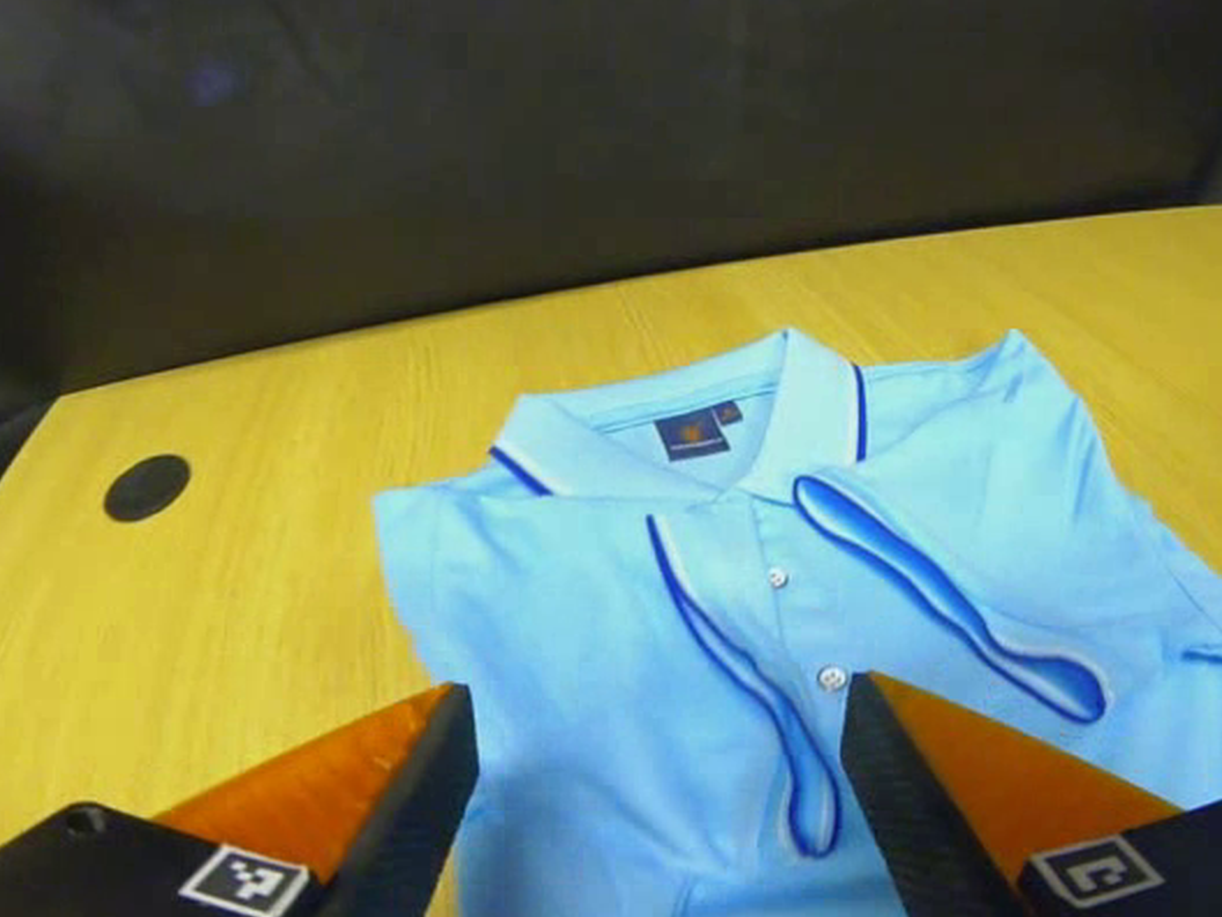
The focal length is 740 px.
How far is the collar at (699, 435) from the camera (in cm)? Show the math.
True span ≈ 15.7 cm
Opposite edges: (525, 481), (863, 393)
Span in the image = sqrt((863 - 525)^2 + (481 - 393)^2) = 349 px
Depth = focal length * true span / span in the image = 740 * 15.7 / 349 = 33.3 cm
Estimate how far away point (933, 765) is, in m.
0.103
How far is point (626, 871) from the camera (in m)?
0.160
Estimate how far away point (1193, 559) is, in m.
0.214
